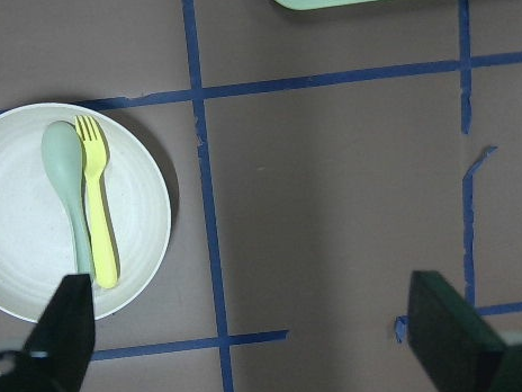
Along the viewing direction, how far away is the grey-green spoon at x=61, y=141? Answer in cm. Spell it out. -> forty-five centimetres
How much do the fingers need to go left or right to get in line with the grey-green spoon at x=61, y=141? Answer in cm. Spell it out. -> left fifteen centimetres
Break down the path from the hand to the fork at x=88, y=130 into its three gripper-frame parts. Answer in cm. Spell it out. -> left twelve centimetres; up zero centimetres; forward thirty centimetres
